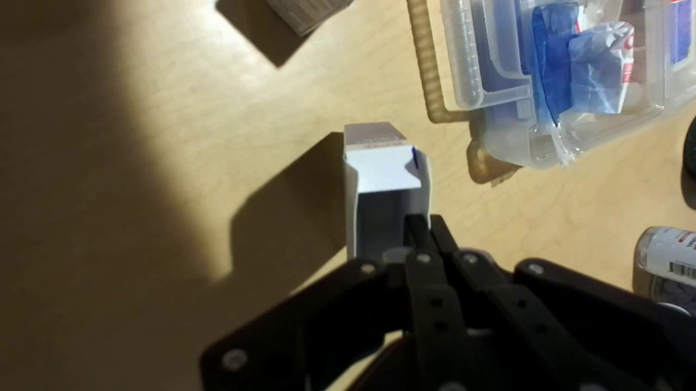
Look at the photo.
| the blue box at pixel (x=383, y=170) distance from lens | 18 centimeters. |
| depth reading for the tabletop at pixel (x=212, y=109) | 25 centimeters. |
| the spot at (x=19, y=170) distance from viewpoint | 22 centimeters. |
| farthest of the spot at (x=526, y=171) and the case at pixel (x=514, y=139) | The spot at (x=526, y=171). |
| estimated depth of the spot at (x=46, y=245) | 23 centimeters. |
